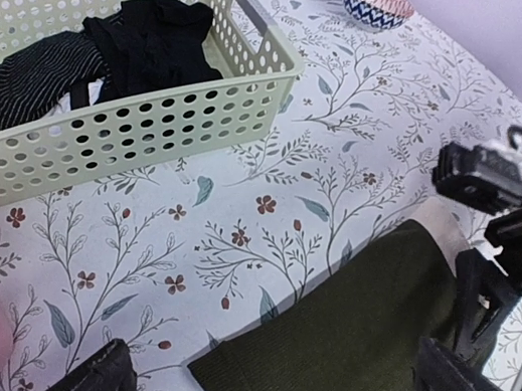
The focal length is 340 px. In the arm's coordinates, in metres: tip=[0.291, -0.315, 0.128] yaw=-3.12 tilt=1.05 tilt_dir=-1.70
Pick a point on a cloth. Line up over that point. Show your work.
Cloth: at (149, 42)
Spot straight below the gripper: (229, 374)
Error right in the picture ≈ -0.093 m
Error up in the picture ≈ 0.247 m
Picture right, in the arm's axes = (cos(yaw), sin(yaw)) = (cos(-3.12), sin(-3.12)) = (-1.000, -0.022)
Picture up, in the arm's axes = (-sin(yaw), cos(yaw)) = (0.022, -1.000)
Move = error right · picture right + error up · picture up = -0.093 · (-1.000, -0.022) + 0.247 · (0.022, -1.000) = (0.098, -0.245) m
Target = tip + move = (0.291, -0.315) + (0.098, -0.245) = (0.389, -0.560) m
Length of the move = √(0.098² + (-0.245)²) = 0.264 m
Lined up before moving (within 0.02 m)? 0.264 ≥ 0.02, so no
